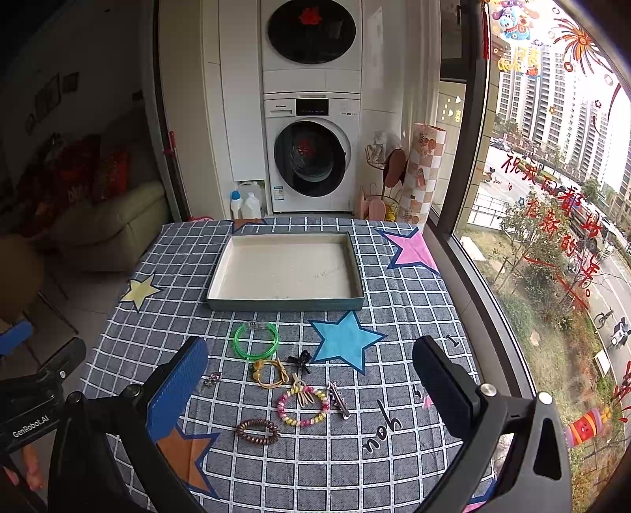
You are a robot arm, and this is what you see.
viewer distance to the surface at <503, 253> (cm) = 91.1
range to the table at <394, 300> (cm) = 45.6
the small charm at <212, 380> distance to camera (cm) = 33.6
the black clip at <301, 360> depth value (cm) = 35.7
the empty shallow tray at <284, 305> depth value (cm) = 42.9
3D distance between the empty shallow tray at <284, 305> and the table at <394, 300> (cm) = 21.5
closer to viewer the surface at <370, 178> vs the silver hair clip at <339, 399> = silver hair clip at <339, 399>
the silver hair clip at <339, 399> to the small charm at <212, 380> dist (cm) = 20.0
